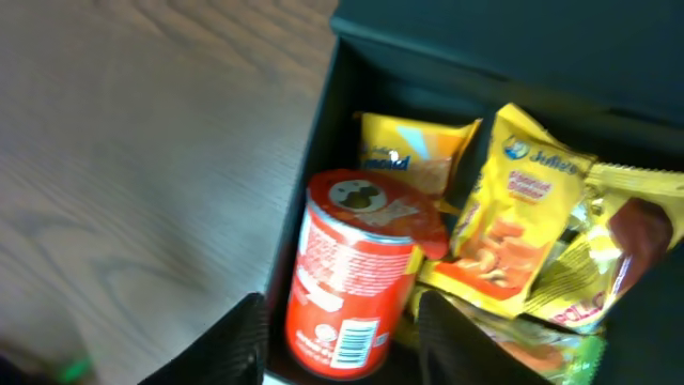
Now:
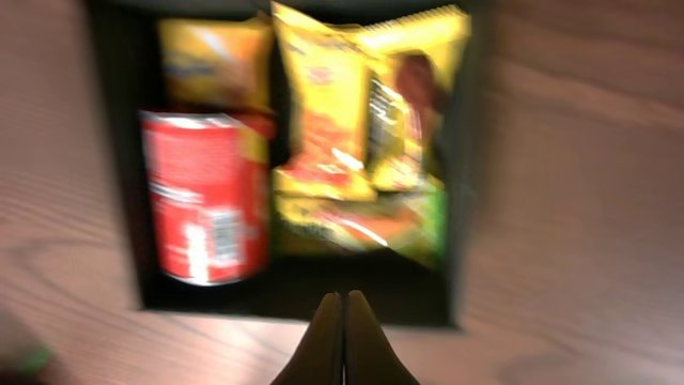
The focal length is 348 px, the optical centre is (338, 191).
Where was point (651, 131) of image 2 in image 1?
out of view
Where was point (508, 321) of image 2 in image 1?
out of view
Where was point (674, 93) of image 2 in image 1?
out of view
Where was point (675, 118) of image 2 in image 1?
out of view
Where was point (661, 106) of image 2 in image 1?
out of view
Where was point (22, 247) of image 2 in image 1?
[106, 263]
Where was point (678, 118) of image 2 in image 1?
out of view
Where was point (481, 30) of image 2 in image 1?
out of view
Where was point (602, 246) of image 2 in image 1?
out of view
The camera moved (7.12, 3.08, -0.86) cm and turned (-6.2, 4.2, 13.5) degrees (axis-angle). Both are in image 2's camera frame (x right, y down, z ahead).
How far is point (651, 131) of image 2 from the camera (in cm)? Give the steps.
Match in image 1: out of view, so can't triangulate
Depth ~ 22.3 cm
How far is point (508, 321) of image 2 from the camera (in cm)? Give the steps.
Match in image 1: out of view, so can't triangulate
Depth ~ 27.4 cm
